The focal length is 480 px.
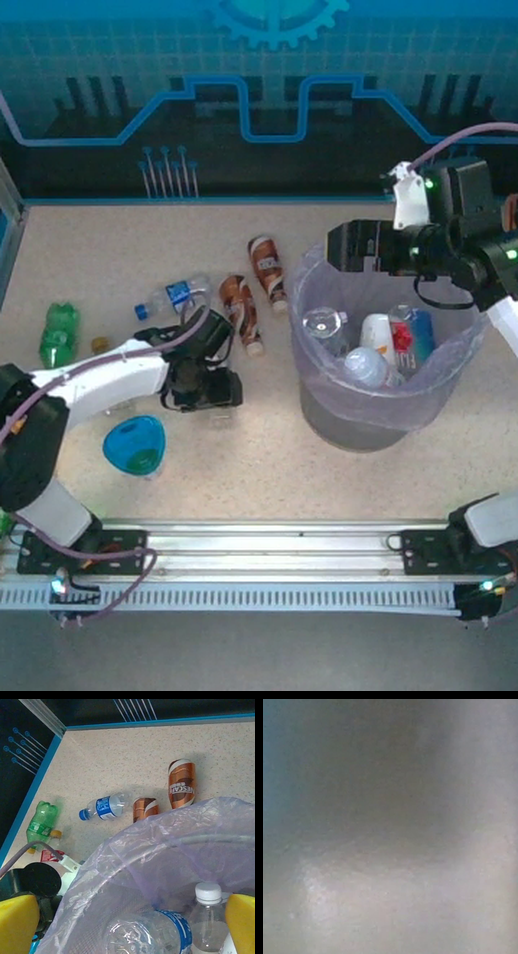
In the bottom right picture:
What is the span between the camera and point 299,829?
5.2 centimetres

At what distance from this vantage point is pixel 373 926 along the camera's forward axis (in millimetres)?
54

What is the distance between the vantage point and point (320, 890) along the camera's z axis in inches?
2.10

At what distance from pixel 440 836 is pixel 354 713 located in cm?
1.6

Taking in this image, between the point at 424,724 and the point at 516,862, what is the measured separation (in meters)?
0.02

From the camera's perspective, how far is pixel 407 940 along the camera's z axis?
2.14 inches

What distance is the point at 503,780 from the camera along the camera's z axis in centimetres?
5.1

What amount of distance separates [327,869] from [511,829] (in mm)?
21

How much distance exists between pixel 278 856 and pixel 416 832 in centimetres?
1.5

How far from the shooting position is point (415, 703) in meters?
0.05

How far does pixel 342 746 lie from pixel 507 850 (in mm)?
21

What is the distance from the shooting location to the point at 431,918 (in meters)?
0.05

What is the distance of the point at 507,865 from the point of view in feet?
0.18

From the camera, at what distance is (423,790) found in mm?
51

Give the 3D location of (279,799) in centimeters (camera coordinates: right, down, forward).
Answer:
(-1.2, -0.3, 5.1)

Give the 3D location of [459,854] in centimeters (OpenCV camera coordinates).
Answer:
(0.8, 0.3, 5.3)

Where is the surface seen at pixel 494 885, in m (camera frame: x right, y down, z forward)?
(0.012, 0.007, 0.054)
